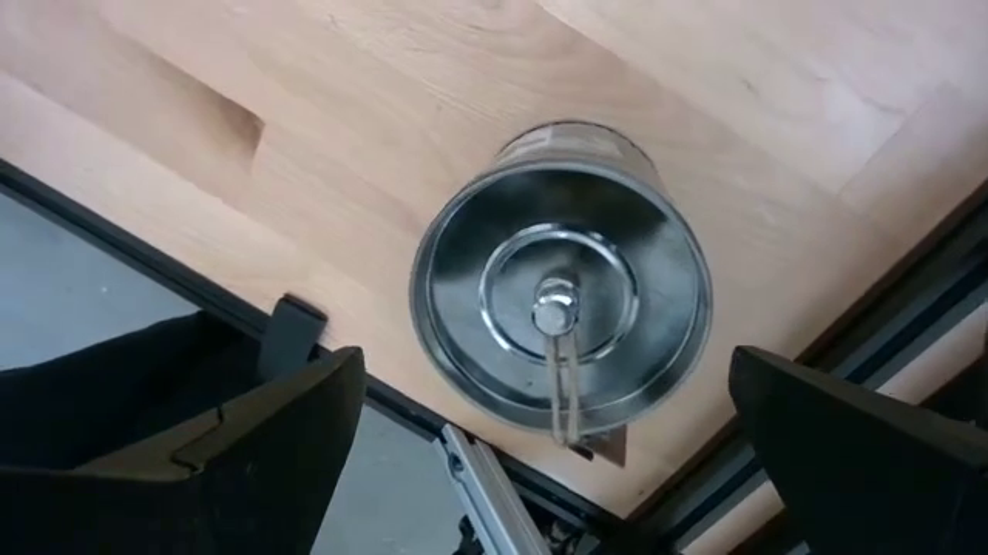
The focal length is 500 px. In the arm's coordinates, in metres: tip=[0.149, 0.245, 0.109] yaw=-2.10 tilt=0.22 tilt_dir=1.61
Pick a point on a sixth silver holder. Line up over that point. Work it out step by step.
Sixth silver holder: pixel (562, 276)
Where the gripper would land: (550, 334)
Gap right in the picture ≈ 0.002 m
Gap up in the picture ≈ 0.013 m
Picture right, in the arm's axes = (cos(yaw), sin(yaw)) = (cos(-2.10), sin(-2.10)) = (-0.505, -0.863)
Picture up, in the arm's axes = (-sin(yaw), cos(yaw)) = (0.863, -0.505)
Move = gap right × picture right + gap up × picture up = 0.002 × (-0.505, -0.863) + 0.013 × (0.863, -0.505) = (0.010, -0.008) m
New position = tip + move = (0.149, 0.245) + (0.010, -0.008) = (0.159, 0.237) m
Length of the move = √(0.010² + (-0.008)²) = 0.013 m
Lined up to begin with (within 0.02 m)? 0.013 < 0.02, so yes
